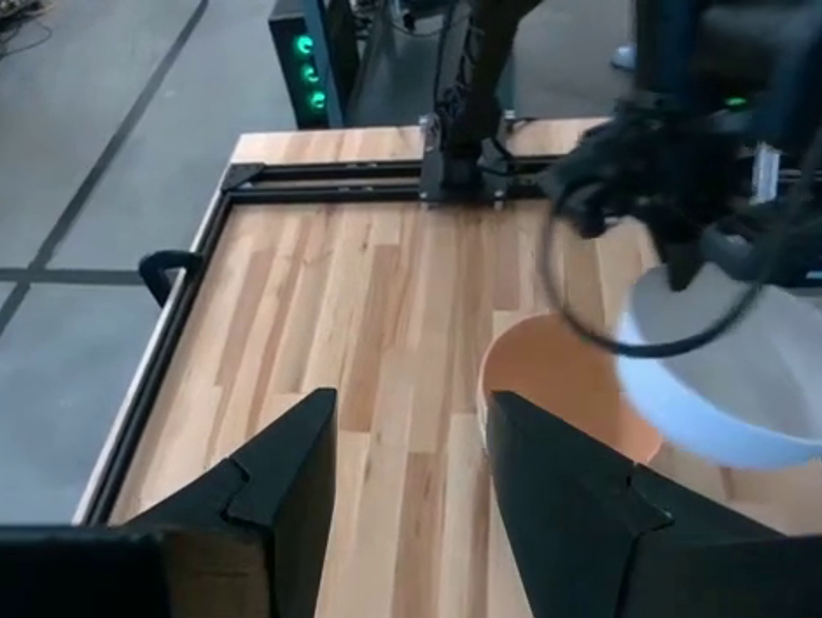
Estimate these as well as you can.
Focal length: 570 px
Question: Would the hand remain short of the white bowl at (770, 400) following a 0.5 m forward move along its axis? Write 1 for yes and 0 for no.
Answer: 0

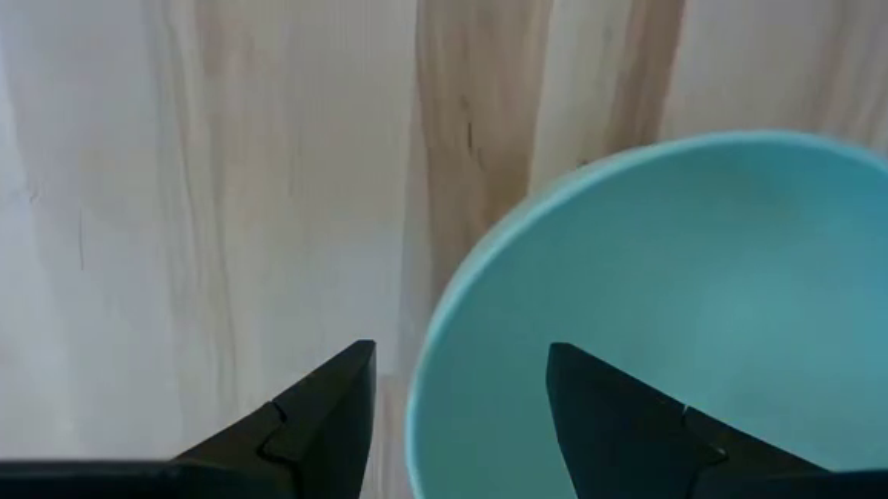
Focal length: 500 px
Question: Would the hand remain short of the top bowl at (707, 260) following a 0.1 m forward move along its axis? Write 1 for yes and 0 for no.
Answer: 0

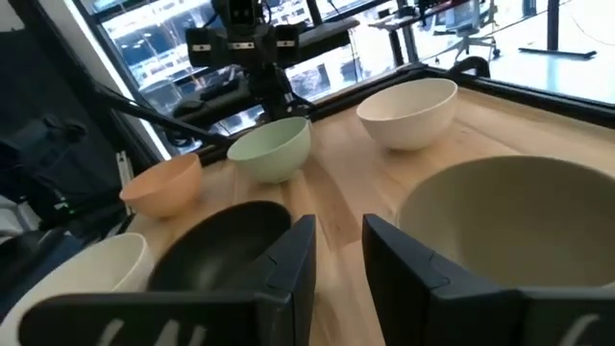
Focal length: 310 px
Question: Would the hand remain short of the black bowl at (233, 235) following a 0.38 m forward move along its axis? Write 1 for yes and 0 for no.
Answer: 0

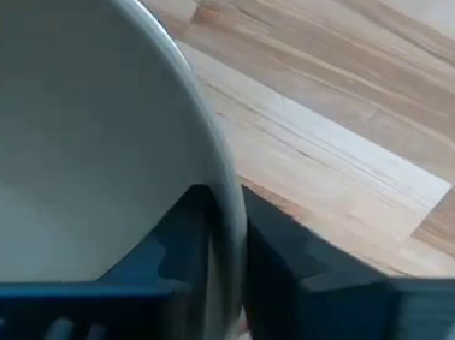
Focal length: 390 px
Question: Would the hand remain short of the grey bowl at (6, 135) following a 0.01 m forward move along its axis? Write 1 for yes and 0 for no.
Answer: 1

